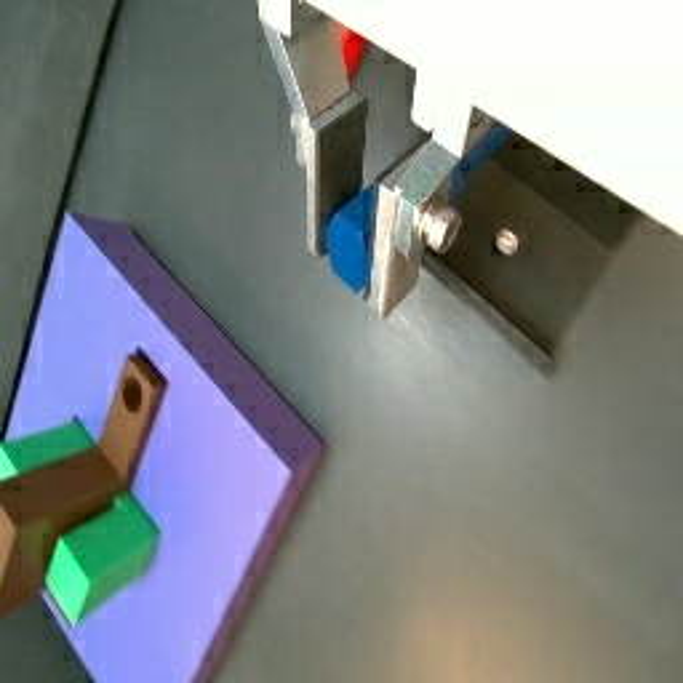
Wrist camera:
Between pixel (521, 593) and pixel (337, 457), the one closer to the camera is pixel (521, 593).
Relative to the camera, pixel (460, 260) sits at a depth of 25.1 cm.
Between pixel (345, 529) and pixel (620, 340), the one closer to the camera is pixel (620, 340).
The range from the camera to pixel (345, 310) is 29.0 cm.
